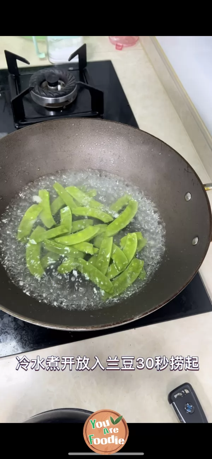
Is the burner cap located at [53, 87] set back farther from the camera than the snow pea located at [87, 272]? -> yes
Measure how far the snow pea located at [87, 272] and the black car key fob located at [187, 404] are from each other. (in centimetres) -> 23
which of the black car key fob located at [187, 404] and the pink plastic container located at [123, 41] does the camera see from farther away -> pink plastic container
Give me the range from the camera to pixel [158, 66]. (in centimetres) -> 98
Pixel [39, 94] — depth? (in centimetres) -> 85
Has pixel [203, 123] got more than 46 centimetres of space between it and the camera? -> yes
